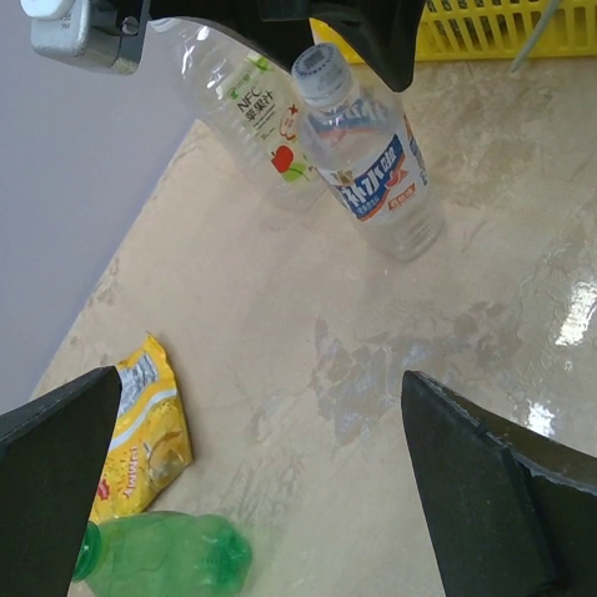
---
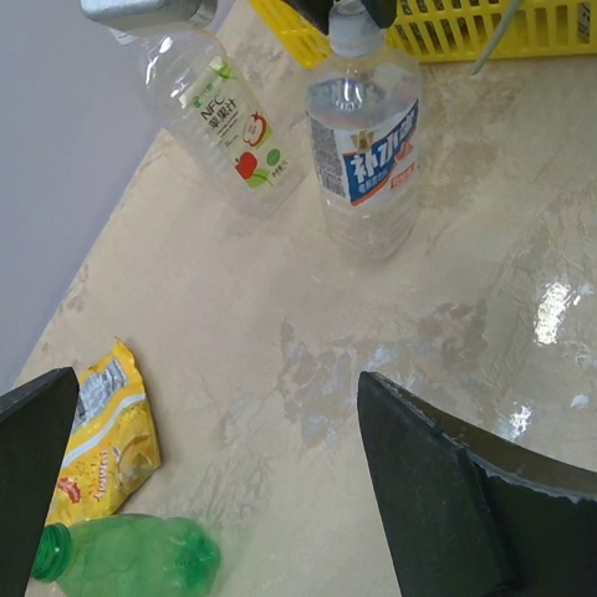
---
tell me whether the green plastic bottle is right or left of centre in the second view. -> left
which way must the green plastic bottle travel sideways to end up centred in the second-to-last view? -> right
